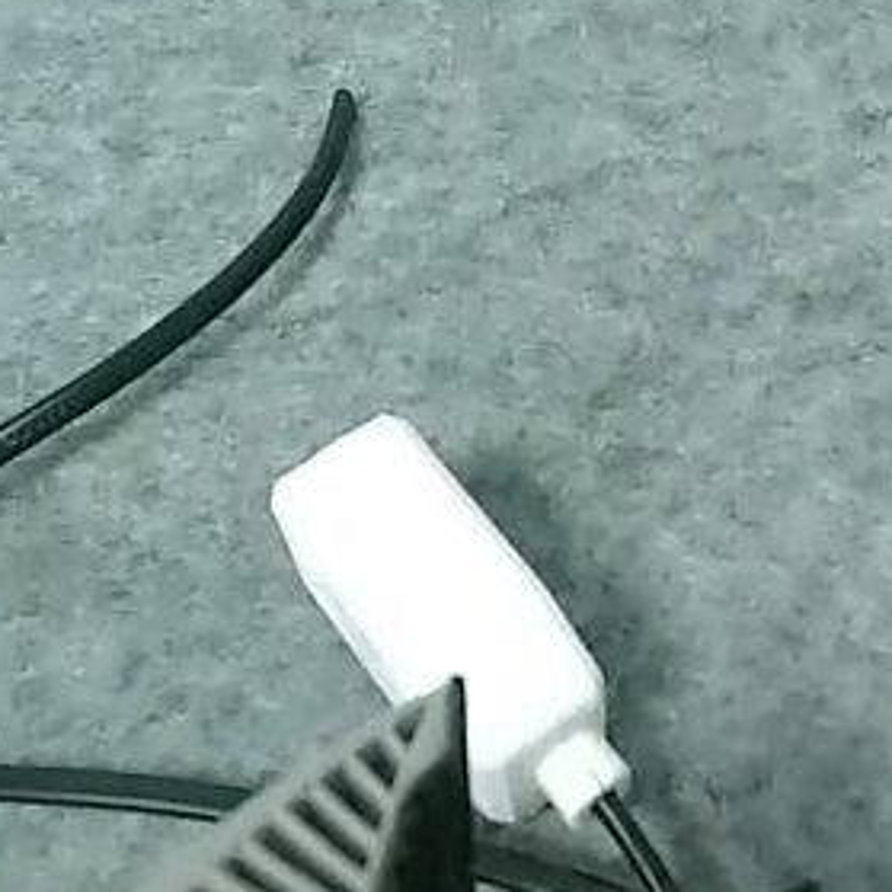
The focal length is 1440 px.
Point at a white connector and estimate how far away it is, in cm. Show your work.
Position in the image: (426, 593)
Endpoints: (325, 449), (587, 808)
Span in pixels = √((587 − 325)² + (808 − 449)²) = 444 px
Real span ≈ 5.9 cm
Distance = focal length × real span ÷ span in pixels = 1440 × 5.9 ÷ 444 = 19.1 cm
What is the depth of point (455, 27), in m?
0.278
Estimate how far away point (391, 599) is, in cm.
18.3
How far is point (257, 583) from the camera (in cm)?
22.2
